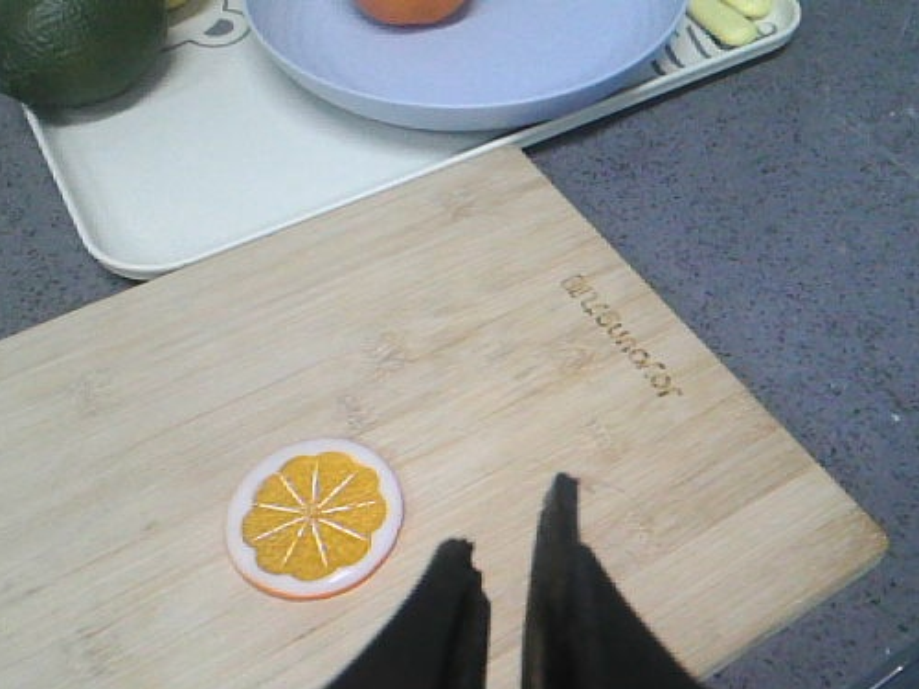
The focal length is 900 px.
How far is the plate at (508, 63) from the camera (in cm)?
43.5
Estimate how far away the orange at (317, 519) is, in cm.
29.1
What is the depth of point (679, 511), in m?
0.306
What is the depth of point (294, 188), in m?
0.417
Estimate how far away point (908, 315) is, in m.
0.369
